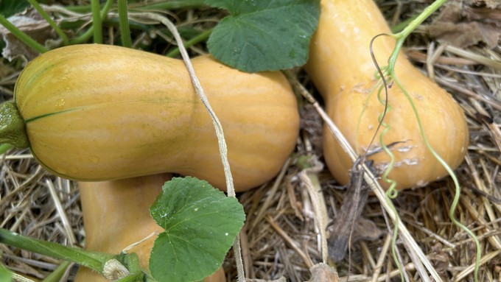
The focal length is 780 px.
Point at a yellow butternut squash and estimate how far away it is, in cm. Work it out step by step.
Position in the image: (150, 117)
Edge pixels: (0, 110), (296, 130)
Span in pixels = √((296 − 0)² + (130 − 110)²) = 297 px
Physical span ≈ 24.0 cm
Depth = focal length × physical span / span in pixels = 780 × 24.0 / 297 = 63.0 cm
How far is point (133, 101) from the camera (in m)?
0.615
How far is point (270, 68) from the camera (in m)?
0.702
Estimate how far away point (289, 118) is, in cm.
72.3
